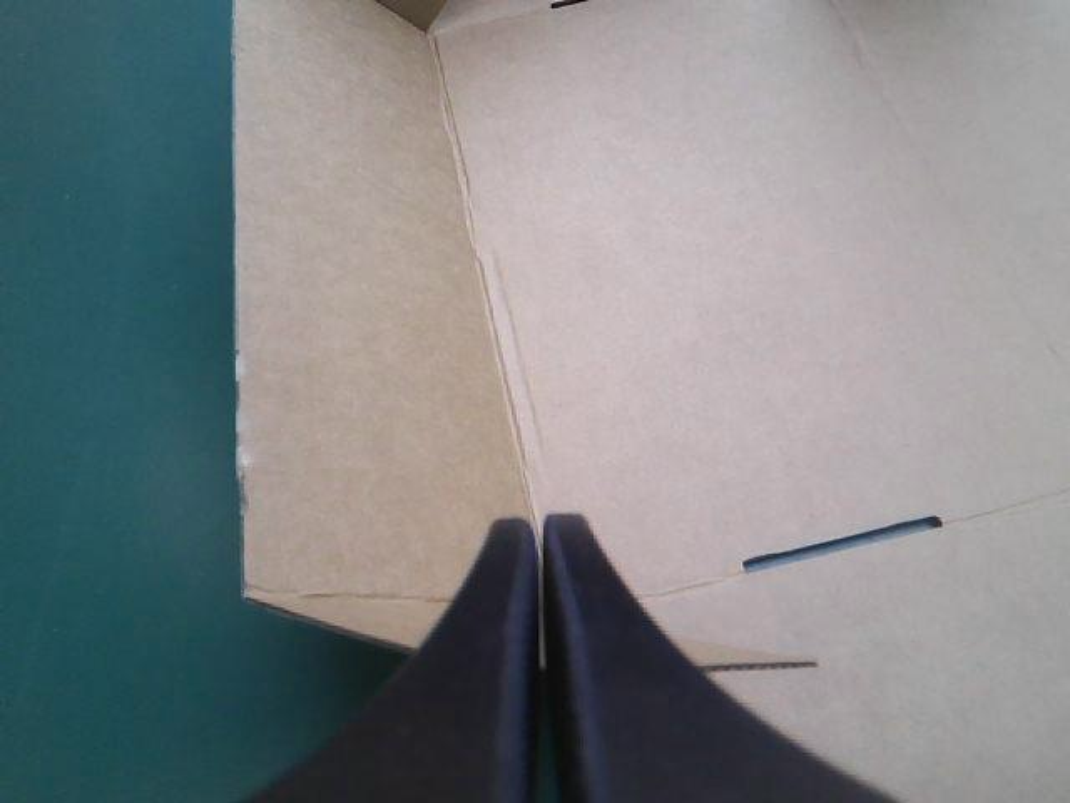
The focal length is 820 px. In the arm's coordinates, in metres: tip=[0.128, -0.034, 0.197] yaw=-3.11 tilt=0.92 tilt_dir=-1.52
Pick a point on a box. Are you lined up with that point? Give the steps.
Box: at (699, 275)
Spot straight below the gripper: (555, 726)
Gap right in the image ≈ 0.061 m
Gap up in the image ≈ 0.155 m
Image right, in the arm's axes = (cos(yaw), sin(yaw)) = (cos(-3.11), sin(-3.11)) = (-1.000, -0.032)
Image up, in the arm's axes = (-sin(yaw), cos(yaw)) = (0.032, -1.000)
Move = gap right · image right + gap up · image up = 0.061 · (-1.000, -0.032) + 0.155 · (0.032, -1.000) = (-0.056, -0.157) m
Goal = tip + move = (0.128, -0.034) + (-0.056, -0.157) = (0.072, -0.191) m
Distance to move = √((-0.056)² + (-0.157)²) = 0.167 m
Lined up (within 0.02 m)? 0.167 ≥ 0.02, so no
